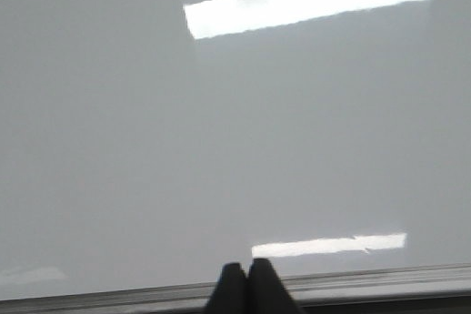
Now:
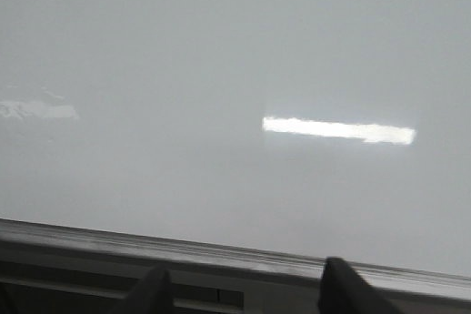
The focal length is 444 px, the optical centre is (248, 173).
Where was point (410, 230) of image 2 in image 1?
[383, 224]
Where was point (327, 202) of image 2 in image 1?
[289, 211]
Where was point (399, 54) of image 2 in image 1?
[326, 53]
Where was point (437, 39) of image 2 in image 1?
[357, 34]
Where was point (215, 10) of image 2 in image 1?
[146, 50]
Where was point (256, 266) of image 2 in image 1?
hidden
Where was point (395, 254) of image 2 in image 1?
[374, 255]
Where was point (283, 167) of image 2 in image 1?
[235, 183]
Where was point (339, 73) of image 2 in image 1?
[273, 81]
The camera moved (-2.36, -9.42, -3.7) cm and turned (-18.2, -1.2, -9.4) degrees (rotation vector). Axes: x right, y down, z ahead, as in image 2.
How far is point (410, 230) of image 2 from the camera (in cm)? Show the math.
Same point in image 1: (383, 224)
Lens distortion: small
Without the rotation = (383, 224) rotated by (18.2, 1.2, 9.4) degrees = (396, 105)
Parallax in y = 105 - 230 = -125 px
Pixels from centre = 105 - 173 = -68 px
Depth = (focal length · move down - pixels from centre · move ahead) / parallax = (444 · (-9.42) - (-68) · (-3.7)) / (-125) = (-4182.48 - 251.6) / (-125) = -4434.08 / (-125) = 35.5 cm
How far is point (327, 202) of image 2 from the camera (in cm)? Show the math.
Same point in image 1: (289, 211)
Lens distortion: small
Without the rotation = (289, 211) rotated by (18.2, 1.2, 9.4) degrees = (304, 76)
Parallax in y = 76 - 202 = -126 px
Pixels from centre = 76 - 173 = -97 px
Depth = (focal length · move down - pixels from centre · move ahead) / parallax = (444 · (-9.42) - (-97) · (-3.7)) / (-126) = (-4182.48 - 358.9) / (-126) = -4541.38 / (-126) = 36.0 cm
